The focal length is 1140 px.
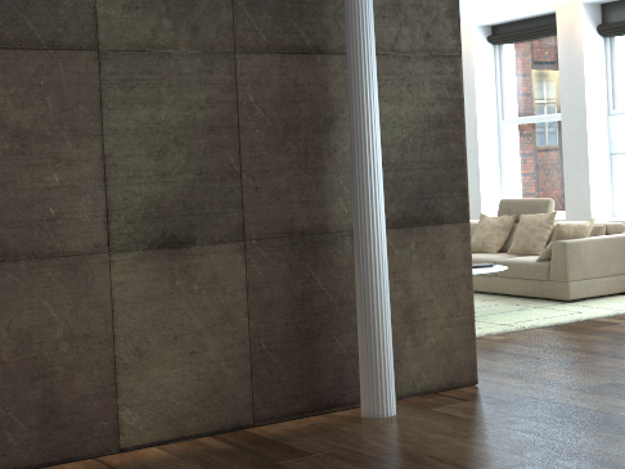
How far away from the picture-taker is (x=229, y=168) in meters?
6.05

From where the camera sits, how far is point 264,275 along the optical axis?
6.17 metres

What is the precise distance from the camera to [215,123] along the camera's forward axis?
236 inches

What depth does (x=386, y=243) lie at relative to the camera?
658 cm

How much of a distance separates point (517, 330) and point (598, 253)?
197 cm

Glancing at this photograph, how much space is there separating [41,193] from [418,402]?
8.03 feet

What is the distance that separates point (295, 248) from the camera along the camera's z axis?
6.27 meters

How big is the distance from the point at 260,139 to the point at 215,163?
30cm

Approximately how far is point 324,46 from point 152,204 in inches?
53.2

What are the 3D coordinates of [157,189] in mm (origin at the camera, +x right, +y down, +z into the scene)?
(-786, -231, 5845)

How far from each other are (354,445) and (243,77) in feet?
6.58

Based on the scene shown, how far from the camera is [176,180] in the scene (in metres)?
5.90

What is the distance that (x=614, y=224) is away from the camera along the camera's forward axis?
10951 millimetres

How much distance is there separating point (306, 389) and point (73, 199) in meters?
1.68

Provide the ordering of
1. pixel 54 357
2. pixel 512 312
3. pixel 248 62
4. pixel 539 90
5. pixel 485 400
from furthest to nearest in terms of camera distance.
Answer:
pixel 539 90
pixel 512 312
pixel 485 400
pixel 248 62
pixel 54 357

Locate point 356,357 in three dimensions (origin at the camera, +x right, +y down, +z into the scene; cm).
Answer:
(25, 70, 649)

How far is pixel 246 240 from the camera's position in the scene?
611 centimetres

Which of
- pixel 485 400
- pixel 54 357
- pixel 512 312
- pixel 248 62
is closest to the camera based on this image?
pixel 54 357

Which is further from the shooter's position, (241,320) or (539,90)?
(539,90)

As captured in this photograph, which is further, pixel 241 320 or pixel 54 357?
pixel 241 320

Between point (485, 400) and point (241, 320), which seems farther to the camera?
point (485, 400)

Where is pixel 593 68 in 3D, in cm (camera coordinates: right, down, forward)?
(301, -178, 1204)

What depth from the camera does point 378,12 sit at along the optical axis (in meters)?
6.52
